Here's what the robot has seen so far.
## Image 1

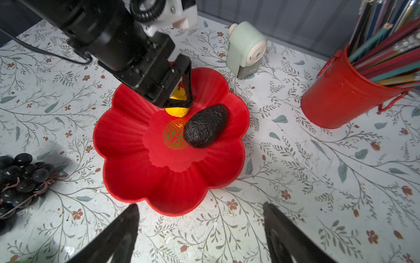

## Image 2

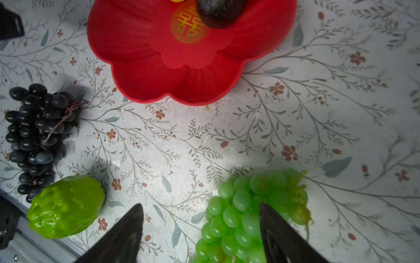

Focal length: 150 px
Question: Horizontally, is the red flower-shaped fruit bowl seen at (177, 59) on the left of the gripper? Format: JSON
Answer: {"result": true}

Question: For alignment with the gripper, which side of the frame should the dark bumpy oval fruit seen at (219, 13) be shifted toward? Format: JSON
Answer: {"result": "left"}

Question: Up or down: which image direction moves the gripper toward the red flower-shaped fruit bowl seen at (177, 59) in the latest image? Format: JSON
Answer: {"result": "up"}

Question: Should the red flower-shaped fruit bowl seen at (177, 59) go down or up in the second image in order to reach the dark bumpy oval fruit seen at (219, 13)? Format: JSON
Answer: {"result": "up"}

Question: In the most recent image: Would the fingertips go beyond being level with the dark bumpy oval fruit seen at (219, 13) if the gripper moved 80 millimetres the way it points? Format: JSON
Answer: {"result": false}

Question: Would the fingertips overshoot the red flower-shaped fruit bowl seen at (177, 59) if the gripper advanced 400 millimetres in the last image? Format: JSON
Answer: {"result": true}

